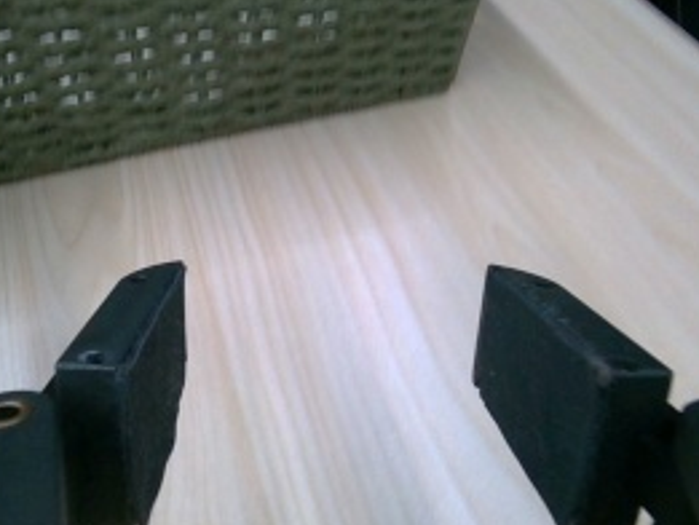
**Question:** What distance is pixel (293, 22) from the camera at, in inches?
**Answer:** About 9.9 inches

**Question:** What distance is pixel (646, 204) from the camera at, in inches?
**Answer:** About 11.3 inches

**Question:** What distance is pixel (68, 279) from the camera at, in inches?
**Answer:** About 9.2 inches

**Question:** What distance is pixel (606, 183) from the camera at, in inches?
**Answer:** About 11.5 inches

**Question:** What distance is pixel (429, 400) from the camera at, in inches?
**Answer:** About 8.6 inches

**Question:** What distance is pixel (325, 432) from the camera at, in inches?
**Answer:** About 8.2 inches

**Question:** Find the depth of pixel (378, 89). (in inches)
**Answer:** About 12.1 inches

